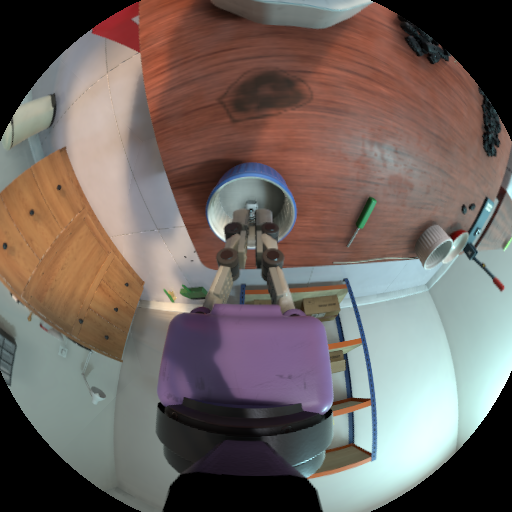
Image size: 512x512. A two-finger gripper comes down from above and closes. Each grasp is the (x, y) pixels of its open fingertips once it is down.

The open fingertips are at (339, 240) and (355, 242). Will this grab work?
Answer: No

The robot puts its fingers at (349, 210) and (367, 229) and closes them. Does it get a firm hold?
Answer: Yes

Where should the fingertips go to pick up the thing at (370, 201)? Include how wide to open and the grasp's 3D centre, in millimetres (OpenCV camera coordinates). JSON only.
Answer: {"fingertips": [[350, 218], [370, 221]], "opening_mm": 39, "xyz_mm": [151, -52, 207]}

